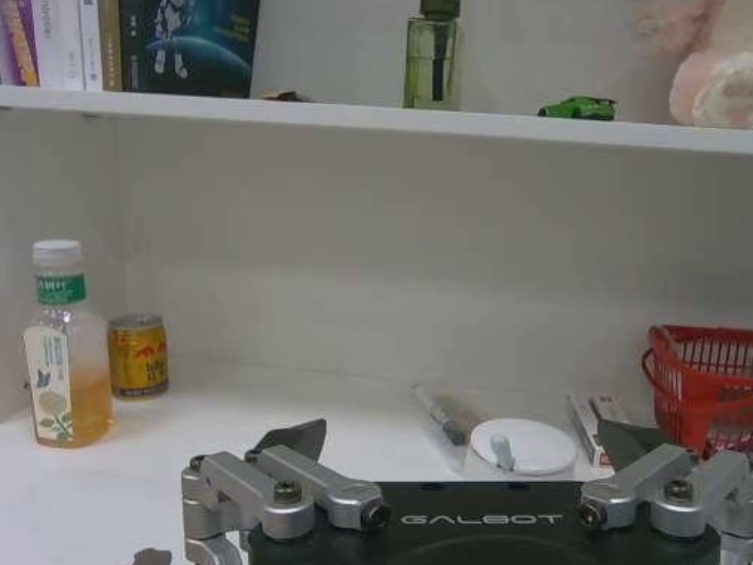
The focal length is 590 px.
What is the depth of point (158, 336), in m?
0.696
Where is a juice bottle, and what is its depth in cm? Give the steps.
Position in the image: (66, 336)
Edges: (57, 239), (74, 447)
Size in the image = sqrt((74 - 57)^2 + (447 - 239)^2) = 209 px
Actual size: about 20.6 cm
Depth = focal length * actual size / size in the image = 590 * 20.6 / 209 = 58.2 cm
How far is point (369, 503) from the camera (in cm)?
13.0
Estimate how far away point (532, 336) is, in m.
0.780
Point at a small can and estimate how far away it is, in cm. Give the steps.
Position in the image: (138, 333)
Edges: (136, 314), (140, 398)
Size in the image = sqrt((140 - 136)^2 + (398 - 314)^2) = 84 px
Actual size: about 10.2 cm
Depth = focal length * actual size / size in the image = 590 * 10.2 / 84 = 71.6 cm
